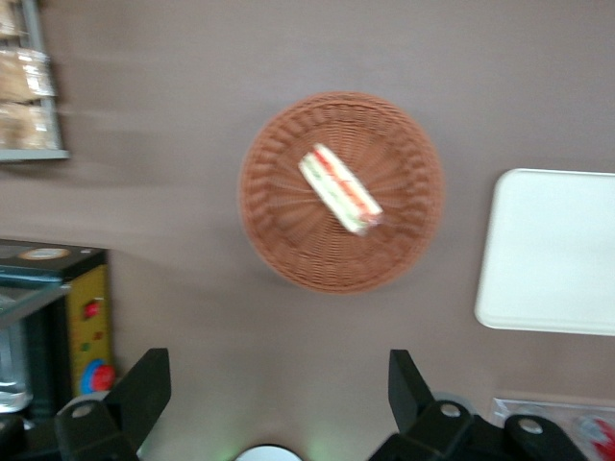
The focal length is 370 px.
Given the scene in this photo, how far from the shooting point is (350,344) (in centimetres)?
65.4

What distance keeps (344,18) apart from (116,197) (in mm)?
451

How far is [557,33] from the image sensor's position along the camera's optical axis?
534mm

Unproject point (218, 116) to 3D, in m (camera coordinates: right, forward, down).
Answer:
(-0.142, 0.575, -0.184)

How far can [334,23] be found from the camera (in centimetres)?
54.1

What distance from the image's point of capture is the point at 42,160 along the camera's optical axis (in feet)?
1.965

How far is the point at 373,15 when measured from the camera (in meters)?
0.537

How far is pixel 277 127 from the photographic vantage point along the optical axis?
52.5 centimetres

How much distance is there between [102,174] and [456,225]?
58.0cm

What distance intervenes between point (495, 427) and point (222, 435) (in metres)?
0.718

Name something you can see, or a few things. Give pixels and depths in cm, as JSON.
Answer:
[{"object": "sandwich", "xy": [341, 188], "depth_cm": 49.9}, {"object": "tray", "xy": [553, 254], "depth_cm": 60.3}, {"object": "basket", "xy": [289, 260], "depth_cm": 58.9}]

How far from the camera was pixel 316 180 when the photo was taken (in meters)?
0.523

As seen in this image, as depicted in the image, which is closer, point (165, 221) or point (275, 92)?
point (275, 92)

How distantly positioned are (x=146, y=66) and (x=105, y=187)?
0.203 meters

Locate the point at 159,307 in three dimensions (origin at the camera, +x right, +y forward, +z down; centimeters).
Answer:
(-26.3, 65.0, 12.7)

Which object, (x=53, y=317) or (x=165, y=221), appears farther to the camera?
(x=165, y=221)

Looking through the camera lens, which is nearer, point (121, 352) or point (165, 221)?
point (165, 221)

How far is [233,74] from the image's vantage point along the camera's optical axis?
56.1cm
